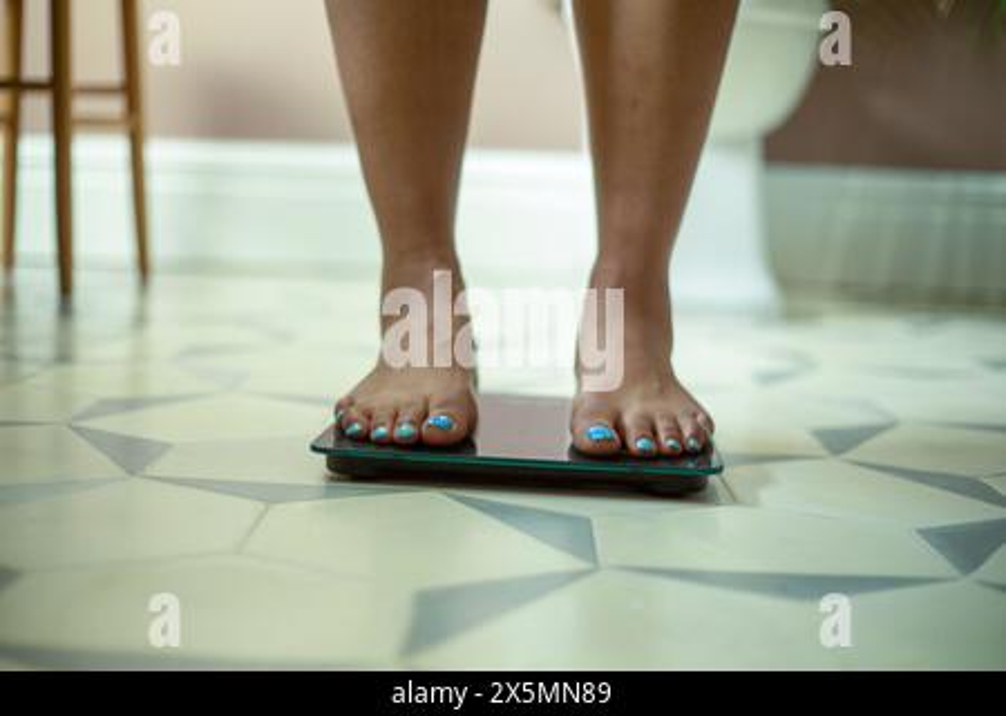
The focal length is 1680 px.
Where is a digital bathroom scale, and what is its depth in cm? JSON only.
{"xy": [517, 453], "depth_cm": 119.5}
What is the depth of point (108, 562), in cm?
102.4
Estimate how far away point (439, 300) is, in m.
1.275
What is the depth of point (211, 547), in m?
1.053
